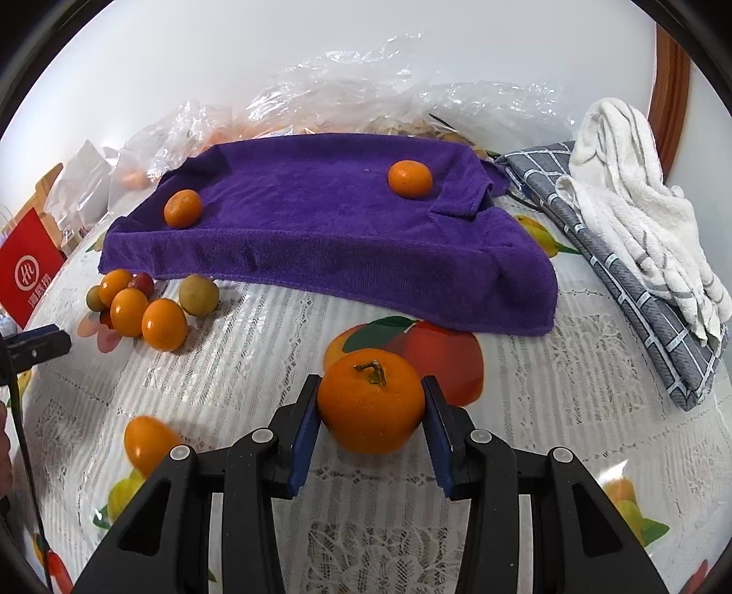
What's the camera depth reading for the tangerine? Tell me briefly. Looks like 90 millimeters.
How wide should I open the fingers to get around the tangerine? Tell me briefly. Roughly 38 millimeters.
